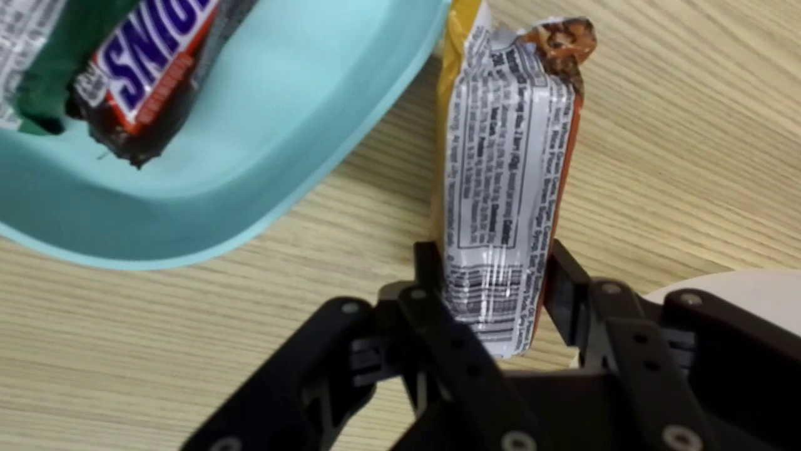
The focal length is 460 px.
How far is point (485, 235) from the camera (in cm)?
13.9
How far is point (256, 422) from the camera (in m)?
0.081
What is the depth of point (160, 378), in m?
0.207
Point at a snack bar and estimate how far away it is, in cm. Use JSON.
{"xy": [500, 181], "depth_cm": 13.1}
